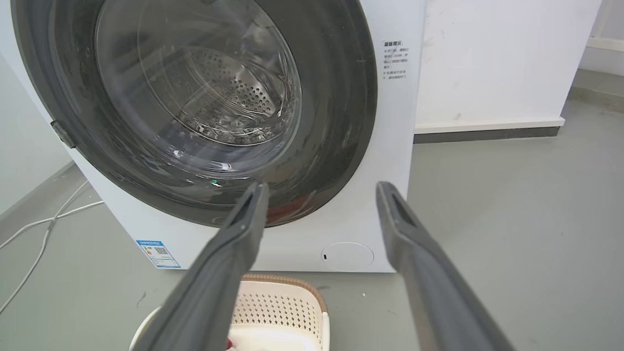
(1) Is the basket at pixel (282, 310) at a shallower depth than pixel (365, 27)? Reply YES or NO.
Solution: NO
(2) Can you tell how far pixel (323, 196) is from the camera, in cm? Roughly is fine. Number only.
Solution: 43
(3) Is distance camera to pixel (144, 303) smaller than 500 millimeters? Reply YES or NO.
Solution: NO
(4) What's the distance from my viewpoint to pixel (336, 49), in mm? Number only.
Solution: 306
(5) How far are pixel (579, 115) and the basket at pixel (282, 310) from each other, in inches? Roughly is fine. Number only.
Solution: 52
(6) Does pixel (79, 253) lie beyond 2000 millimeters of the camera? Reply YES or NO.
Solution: NO
